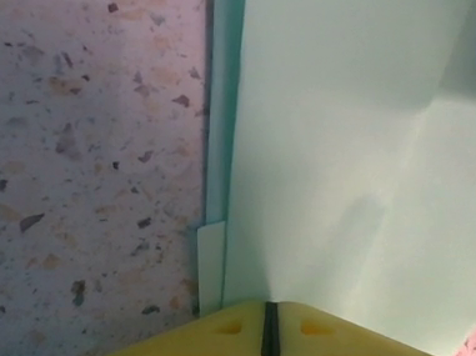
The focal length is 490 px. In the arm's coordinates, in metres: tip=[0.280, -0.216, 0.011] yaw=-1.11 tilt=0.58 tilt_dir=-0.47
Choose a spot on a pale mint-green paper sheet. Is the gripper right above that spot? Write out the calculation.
Pale mint-green paper sheet: pixel (432, 85)
Where the gripper would land: (264, 318)
Offset right in the image ≈ 0.039 m
Offset up in the image ≈ 0.045 m
Image right, in the arm's axes = (cos(yaw), sin(yaw)) = (cos(-1.11), sin(-1.11)) = (0.445, -0.896)
Image up, in the arm's axes = (-sin(yaw), cos(yaw)) = (0.896, 0.445)
Move = offset right × image right + offset up × image up = 0.039 × (0.445, -0.896) + 0.045 × (0.896, 0.445) = (0.058, -0.015) m
Goal = tip + move = (0.280, -0.216) + (0.058, -0.015) = (0.338, -0.231) m
Distance to move = √(0.058² + (-0.015)²) = 0.060 m
Lined up (within 0.02 m)? 0.060 ≥ 0.02, so no
